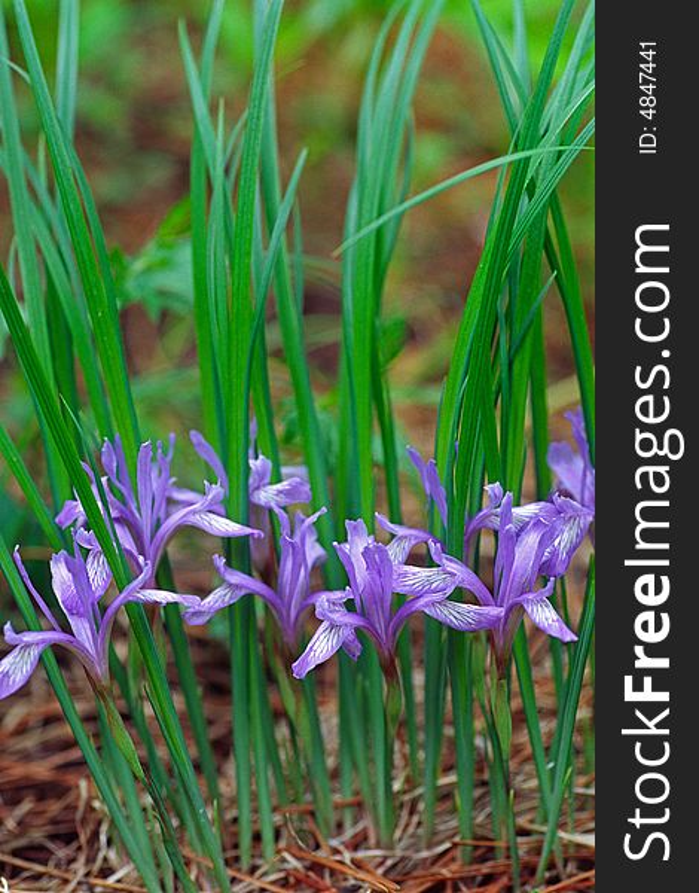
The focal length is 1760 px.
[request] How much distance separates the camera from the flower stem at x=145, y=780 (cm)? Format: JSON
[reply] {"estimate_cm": 48.2}
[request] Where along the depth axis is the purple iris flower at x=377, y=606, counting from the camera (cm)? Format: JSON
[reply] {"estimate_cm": 47.5}
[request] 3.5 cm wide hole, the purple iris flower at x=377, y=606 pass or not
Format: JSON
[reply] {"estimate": false}
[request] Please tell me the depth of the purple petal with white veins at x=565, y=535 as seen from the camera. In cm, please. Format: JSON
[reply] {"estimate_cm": 47.7}
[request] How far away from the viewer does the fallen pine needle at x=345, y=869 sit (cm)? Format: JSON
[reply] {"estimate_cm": 51.8}
